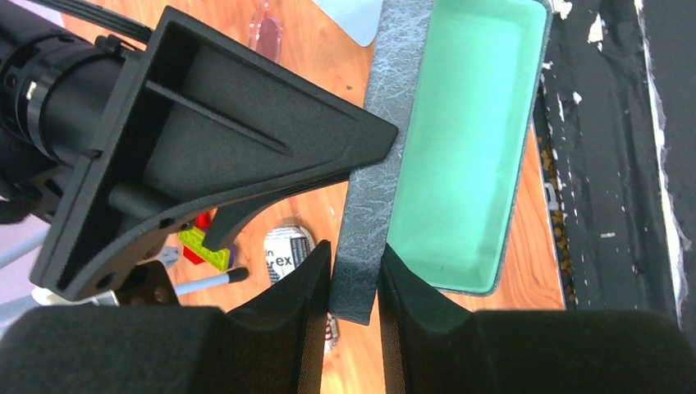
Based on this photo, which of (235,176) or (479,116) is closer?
(235,176)

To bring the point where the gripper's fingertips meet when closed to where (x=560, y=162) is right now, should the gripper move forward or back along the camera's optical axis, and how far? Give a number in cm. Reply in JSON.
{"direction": "forward", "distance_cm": 12.1}

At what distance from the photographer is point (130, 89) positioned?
107 mm

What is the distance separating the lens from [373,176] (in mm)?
122

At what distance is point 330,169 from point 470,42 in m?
0.09

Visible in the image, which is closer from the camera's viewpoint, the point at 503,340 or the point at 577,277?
the point at 503,340

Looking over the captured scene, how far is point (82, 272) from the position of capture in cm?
11.3

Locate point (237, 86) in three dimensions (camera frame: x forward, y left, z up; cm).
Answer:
(11.9, 3.9, 3.8)

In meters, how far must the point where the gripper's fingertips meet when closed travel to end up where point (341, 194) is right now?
0.24

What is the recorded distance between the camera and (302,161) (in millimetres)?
119

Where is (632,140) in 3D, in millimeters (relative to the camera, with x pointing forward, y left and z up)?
(244, -194, 42)

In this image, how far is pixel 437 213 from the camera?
16.3 centimetres

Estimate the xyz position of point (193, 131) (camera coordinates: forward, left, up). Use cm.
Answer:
(12.1, 5.5, 2.4)

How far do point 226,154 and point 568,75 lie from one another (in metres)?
0.25

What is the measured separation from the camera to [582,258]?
10.88 inches

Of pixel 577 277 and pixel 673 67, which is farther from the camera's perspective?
pixel 577 277

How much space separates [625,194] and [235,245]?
0.44 metres

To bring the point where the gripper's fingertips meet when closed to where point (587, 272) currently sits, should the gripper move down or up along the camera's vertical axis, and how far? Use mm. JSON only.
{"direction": "down", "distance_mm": 38}

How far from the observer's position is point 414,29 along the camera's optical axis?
119mm

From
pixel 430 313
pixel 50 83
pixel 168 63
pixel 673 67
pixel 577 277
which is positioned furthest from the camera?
pixel 577 277

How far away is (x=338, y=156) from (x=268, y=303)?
0.06 meters

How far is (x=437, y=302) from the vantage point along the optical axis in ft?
0.27

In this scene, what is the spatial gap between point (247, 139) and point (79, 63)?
0.09 metres

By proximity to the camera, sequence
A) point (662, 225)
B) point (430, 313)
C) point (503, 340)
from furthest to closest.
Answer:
point (662, 225)
point (430, 313)
point (503, 340)

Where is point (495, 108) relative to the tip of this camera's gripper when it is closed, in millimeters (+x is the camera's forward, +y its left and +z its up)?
(5, -62, 59)

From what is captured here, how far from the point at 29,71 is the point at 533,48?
8.32 inches

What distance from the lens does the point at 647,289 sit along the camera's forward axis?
0.842 ft
